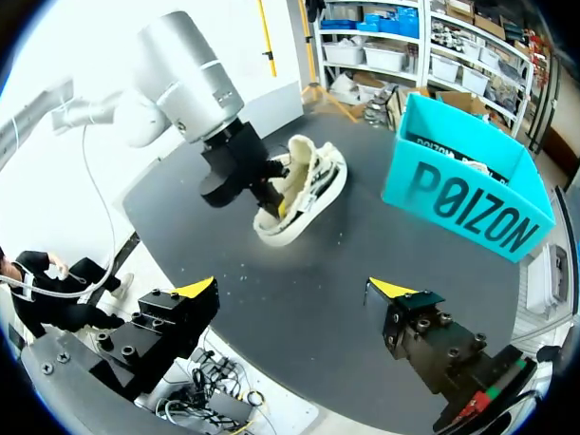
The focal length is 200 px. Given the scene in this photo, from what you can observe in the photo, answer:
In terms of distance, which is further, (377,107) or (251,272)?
(377,107)

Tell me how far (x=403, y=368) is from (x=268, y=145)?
62.7cm

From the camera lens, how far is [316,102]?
218.0cm

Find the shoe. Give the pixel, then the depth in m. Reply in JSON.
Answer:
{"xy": [303, 191], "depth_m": 0.323}

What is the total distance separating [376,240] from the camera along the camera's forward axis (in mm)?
339

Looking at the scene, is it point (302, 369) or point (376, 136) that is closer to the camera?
point (302, 369)

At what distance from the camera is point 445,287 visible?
256 mm

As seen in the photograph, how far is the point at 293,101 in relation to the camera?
0.606 metres

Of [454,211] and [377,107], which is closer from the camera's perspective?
[454,211]

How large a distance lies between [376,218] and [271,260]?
0.214 m

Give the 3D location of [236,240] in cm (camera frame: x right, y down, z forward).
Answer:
(-10.5, 4.6, 38.7)

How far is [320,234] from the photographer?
14.45 inches

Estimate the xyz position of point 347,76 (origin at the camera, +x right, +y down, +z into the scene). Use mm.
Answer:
(731, -1790, 2017)

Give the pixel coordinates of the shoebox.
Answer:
(469, 201)

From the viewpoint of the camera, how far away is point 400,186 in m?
0.333

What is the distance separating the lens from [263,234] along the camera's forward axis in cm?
33.8

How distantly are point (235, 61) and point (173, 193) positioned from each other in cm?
165.2

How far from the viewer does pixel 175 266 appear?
372 mm

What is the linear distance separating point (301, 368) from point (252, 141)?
33.6 cm
